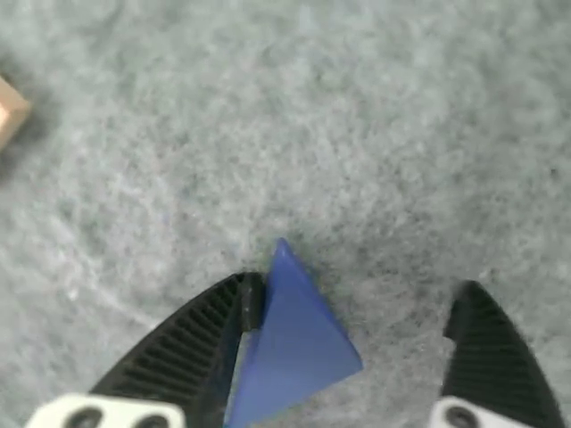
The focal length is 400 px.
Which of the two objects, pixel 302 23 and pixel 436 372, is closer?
pixel 302 23

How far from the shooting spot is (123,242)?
0.103m

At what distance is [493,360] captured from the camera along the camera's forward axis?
0.296ft

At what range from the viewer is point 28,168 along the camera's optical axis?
0.314 feet

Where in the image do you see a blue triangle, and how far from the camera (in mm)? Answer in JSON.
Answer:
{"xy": [294, 343], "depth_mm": 116}

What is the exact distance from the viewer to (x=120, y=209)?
0.100 meters

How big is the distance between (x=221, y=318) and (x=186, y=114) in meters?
0.050

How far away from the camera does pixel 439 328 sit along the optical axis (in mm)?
120

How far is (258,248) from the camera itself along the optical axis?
10.6 cm

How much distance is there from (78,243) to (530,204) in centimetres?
11.7

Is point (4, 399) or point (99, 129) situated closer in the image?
point (99, 129)

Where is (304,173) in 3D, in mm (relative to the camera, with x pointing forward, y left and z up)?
(98, -3, 10)

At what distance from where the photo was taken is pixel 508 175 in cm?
10.2

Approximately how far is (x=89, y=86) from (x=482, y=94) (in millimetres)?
89

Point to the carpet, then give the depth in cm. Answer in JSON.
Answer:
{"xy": [356, 106], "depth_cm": 9.2}

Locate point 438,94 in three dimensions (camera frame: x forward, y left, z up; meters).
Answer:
(0.092, -0.033, 0.027)

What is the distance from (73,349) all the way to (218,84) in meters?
0.085

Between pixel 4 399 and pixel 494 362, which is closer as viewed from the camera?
pixel 494 362

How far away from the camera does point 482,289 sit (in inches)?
4.51
